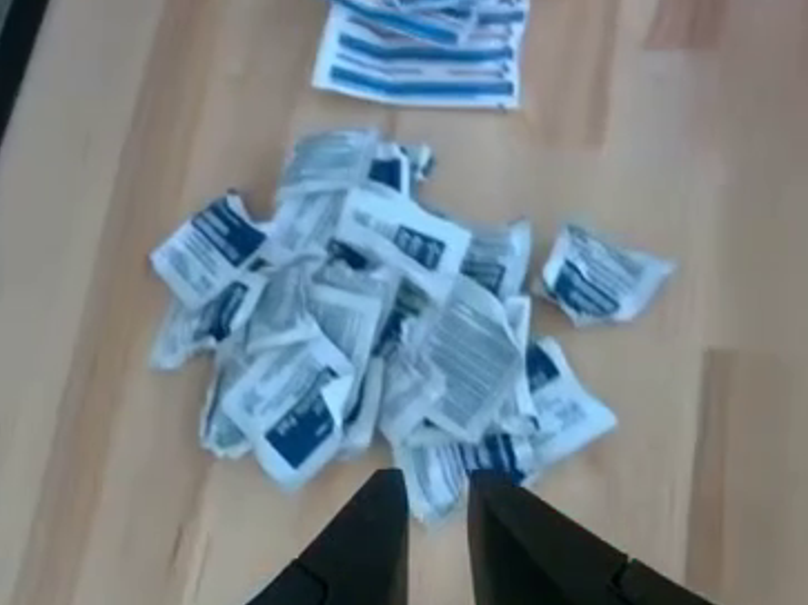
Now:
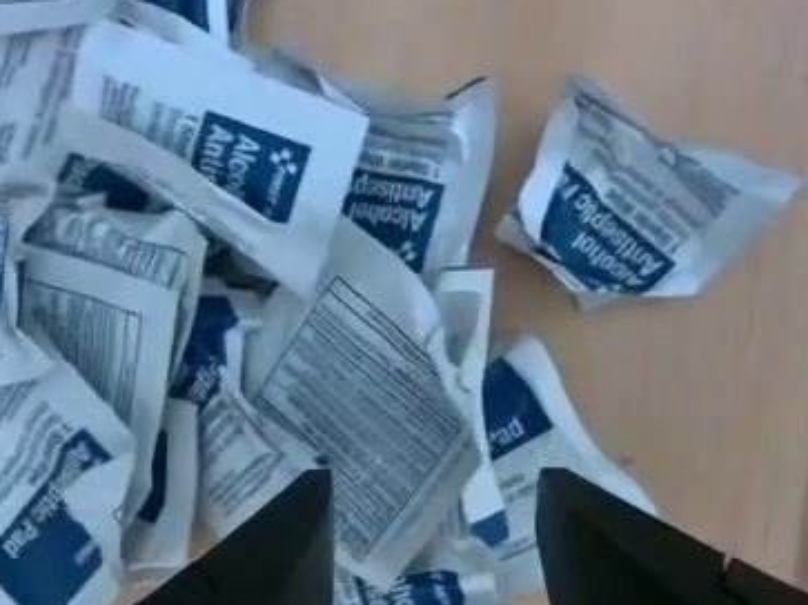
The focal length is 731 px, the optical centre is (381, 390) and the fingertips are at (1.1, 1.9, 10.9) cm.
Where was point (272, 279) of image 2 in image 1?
[427, 296]
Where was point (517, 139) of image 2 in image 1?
[542, 245]
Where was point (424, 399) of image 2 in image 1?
[498, 348]
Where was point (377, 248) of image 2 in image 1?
[475, 286]
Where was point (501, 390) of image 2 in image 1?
[535, 358]
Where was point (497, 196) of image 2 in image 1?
[532, 271]
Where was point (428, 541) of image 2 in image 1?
[498, 415]
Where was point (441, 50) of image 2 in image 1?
[505, 206]
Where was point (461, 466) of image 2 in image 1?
[515, 377]
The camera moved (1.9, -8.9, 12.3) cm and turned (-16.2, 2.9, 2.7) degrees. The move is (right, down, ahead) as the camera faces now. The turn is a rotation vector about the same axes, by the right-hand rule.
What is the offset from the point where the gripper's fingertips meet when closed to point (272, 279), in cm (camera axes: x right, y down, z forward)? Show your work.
Match in image 1: (427, 296)
Lens distortion: small
Corrected for the turn = (427, 296) rotated by (16.2, -2.9, -2.7) degrees = (382, 71)
Disparity in y = 71 - 279 = -208 px
Pixels from centre = 71 - 390 = -319 px
Depth = (focal length · move down - pixels from centre · move ahead) / disparity = (731 · (-8.9) - (-319) · 12.3) / (-208) = (-6505.9 - (-3923.7)) / (-208) = -2582.2 / (-208) = 12.4 cm
Right of the camera = (x - centre x) · depth / focal length = (272 - 381) · 12.4 / 731 = -1.8 cm
Down from the camera = (y - centre y) · depth / focal length = (279 - 390) · 12.4 / 731 = -1.9 cm
Offset = (right, down, depth) - fingertips = (-1.8, -1.9, 12.4) - (1.1, 1.9, 10.9) = (-2.9, -3.8, 1.5) cm
Between the fingers? no
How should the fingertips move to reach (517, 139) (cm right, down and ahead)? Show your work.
Match in image 1: (542, 245)
Lens distortion: small
Corrected for the turn = (542, 245) rotated by (16.2, -2.9, -2.7) degrees = (505, 6)
Disparity in y = 6 - 139 = -133 px
Pixels from centre = 6 - 390 = -384 px
Depth = (focal length · move down - pixels from centre · move ahead) / disparity = (731 · (-8.9) - (-384) · 12.3) / (-133) = (-6505.9 - (-4723.2)) / (-133) = -1782.7 / (-133) = 13.4 cm
Right of the camera = (x - centre x) · depth / focal length = (517 - 381) · 13.4 / 731 = 2.5 cm
Down from the camera = (y - centre y) · depth / focal length = (139 - 390) · 13.4 / 731 = -4.6 cm
Offset = (right, down, depth) - fingertips = (2.5, -4.6, 13.4) - (1.1, 1.9, 10.9) = (1.4, -6.5, 2.5) cm
Between the fingers? no
